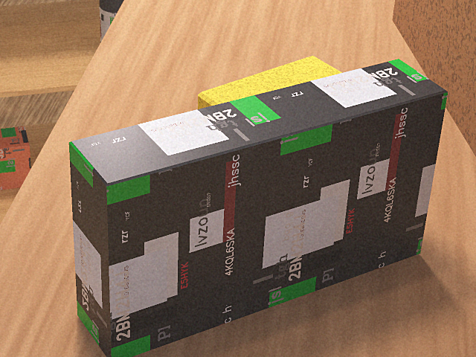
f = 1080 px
### Calculate the distance from the spot at 345,130 to the box at pixel 250,203. In mm, please.
53 millimetres.

### Next, the distance between the spot at 236,186 and the spot at 277,267. In mm, please.
57 millimetres.

### How far apart are the spot at 405,202 and the spot at 255,132 in real space, point to point? In mm, please.
101 millimetres.

### What's the z-distance of the spot at 255,132 from the camera? In mm, please.
450 millimetres.

### Find the depth of the box at pixel 250,203. In mm, please.
458 millimetres.

### From where this photo was taken, how far away is the spot at 277,267? In mm, please.
488 millimetres.

